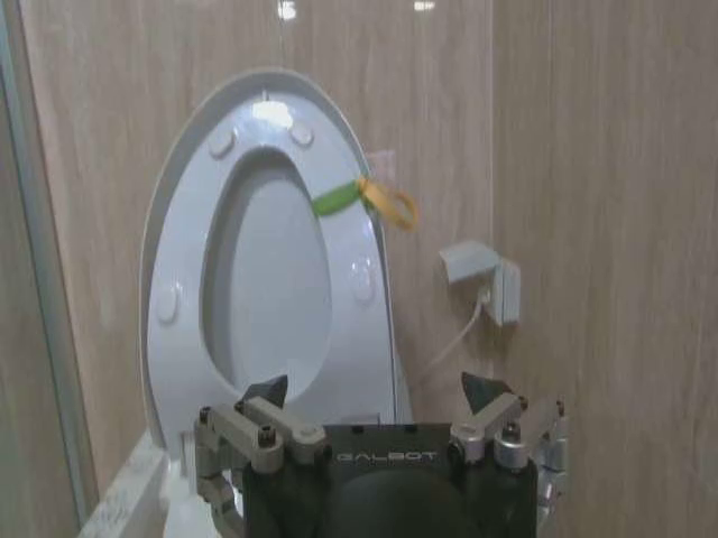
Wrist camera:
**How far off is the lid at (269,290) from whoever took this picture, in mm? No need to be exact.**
617 millimeters.

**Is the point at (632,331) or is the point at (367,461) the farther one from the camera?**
The point at (632,331).

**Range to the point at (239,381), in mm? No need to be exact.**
613 millimeters.

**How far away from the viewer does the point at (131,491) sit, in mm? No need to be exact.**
574 millimeters.

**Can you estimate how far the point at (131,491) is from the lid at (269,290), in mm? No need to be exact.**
320 millimeters.

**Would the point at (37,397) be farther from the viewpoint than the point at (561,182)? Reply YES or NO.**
YES.

